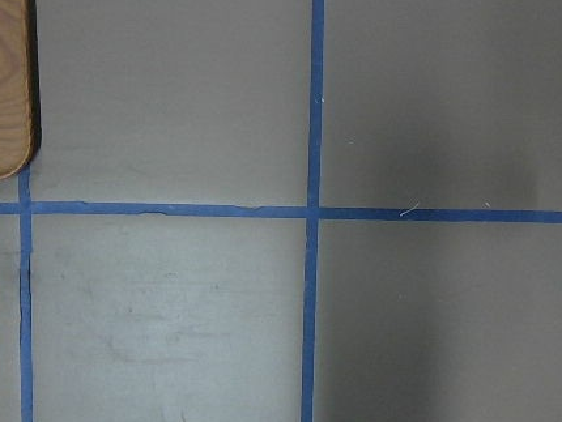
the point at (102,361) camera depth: 20.1 in
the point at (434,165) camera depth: 19.6 in
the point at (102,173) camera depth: 19.8 in
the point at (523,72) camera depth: 19.5 in
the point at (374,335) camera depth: 19.9 in
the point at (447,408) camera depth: 20.0 in
